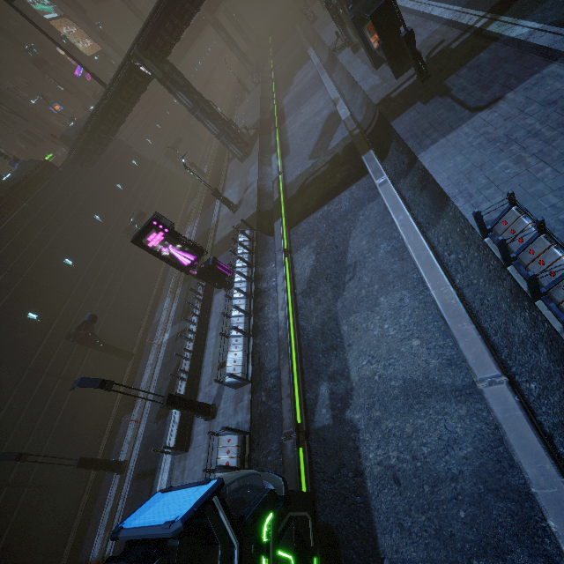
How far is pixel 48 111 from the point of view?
42562mm

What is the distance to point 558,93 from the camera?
9.27 m

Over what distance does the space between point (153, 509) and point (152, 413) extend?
38.9ft

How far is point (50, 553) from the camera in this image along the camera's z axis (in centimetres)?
1543

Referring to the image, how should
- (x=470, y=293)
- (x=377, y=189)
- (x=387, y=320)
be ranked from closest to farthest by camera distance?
(x=470, y=293), (x=387, y=320), (x=377, y=189)

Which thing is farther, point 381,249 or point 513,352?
point 381,249

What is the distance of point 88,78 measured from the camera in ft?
166

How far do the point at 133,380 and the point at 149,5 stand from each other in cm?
8491

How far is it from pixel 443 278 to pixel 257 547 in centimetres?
874

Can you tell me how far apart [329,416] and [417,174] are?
1082 centimetres

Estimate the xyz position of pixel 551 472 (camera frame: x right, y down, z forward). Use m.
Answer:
(5.44, 3.85, 5.70)

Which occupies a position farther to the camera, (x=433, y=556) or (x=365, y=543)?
(x=365, y=543)

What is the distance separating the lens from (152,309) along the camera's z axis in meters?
25.9

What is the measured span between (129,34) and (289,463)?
105m

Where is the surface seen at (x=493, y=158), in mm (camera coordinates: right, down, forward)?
(7286, -4274, 9734)

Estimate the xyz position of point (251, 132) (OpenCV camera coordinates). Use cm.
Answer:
(-338, -1662, 3138)

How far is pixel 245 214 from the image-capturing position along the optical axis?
72.5 ft

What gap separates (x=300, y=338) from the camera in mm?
13133

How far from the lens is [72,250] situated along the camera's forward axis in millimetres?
24203

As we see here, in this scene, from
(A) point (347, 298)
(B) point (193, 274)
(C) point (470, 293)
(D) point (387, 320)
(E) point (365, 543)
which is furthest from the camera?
(B) point (193, 274)

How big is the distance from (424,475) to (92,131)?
1344 inches

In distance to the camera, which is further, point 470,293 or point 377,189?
point 377,189

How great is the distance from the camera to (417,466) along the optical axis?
782 centimetres
